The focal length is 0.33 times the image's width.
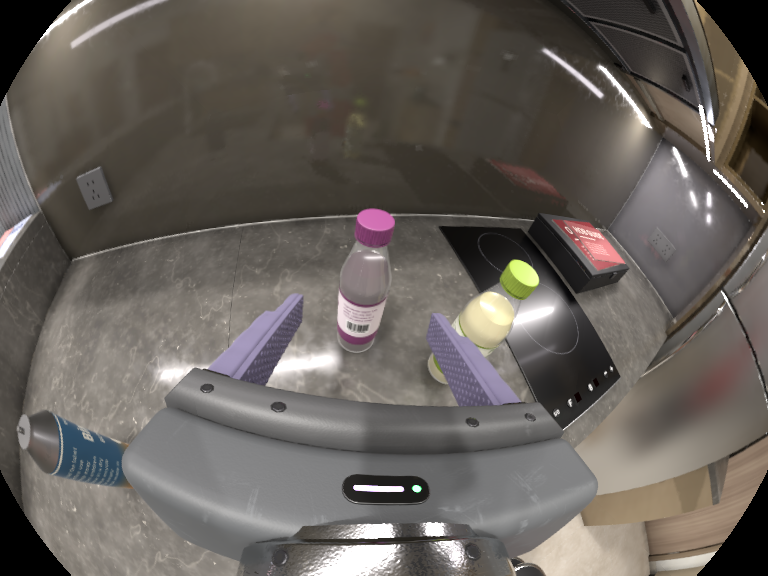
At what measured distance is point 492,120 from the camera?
1.460 feet

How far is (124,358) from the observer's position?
10.00 inches

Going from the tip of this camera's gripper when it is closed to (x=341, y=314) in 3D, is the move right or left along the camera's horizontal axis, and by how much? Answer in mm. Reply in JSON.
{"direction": "left", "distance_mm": 36}

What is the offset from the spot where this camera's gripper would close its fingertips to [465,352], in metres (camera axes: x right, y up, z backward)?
(0.062, -0.014, 0.064)

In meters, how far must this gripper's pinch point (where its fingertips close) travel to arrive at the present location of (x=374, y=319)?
0.092

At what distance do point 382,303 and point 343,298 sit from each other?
1.70 inches

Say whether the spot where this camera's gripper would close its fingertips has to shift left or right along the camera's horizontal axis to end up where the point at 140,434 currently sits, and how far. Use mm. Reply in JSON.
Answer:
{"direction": "left", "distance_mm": 45}

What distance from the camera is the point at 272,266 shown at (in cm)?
43.5

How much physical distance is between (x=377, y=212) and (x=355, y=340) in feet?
0.567

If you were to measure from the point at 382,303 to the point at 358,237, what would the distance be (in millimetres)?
88

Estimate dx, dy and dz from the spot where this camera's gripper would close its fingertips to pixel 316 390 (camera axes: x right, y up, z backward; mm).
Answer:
(-75, -112, -107)

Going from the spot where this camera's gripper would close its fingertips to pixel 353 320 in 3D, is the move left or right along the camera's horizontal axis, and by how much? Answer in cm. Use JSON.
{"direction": "left", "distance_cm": 2.1}

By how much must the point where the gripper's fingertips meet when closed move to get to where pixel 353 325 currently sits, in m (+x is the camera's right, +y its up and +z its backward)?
(-0.022, -0.020, -0.093)

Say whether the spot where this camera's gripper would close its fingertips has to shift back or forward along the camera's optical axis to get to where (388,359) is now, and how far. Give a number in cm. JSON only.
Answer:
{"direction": "forward", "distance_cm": 15.5}

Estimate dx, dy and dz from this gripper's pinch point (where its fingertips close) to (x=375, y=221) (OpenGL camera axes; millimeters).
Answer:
(7, 82, -9)

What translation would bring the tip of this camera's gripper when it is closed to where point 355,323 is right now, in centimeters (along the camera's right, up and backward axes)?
(-1.9, -1.7, -8.9)

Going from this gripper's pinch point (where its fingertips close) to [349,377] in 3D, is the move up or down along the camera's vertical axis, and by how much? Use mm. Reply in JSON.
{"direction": "down", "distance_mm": 98}

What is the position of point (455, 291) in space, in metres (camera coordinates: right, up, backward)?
(0.135, -0.007, -0.472)

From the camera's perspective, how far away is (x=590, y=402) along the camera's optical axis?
1.129 feet

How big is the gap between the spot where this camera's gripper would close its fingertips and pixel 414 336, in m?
0.204
